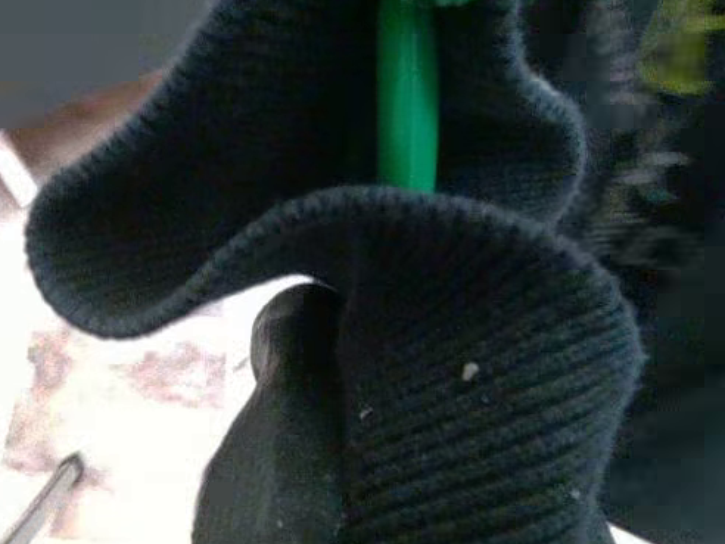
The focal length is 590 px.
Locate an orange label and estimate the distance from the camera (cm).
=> No orange label visible.
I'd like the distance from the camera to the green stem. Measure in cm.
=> ~6.1 centimetres.
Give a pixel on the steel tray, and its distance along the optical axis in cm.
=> No steel tray in view.
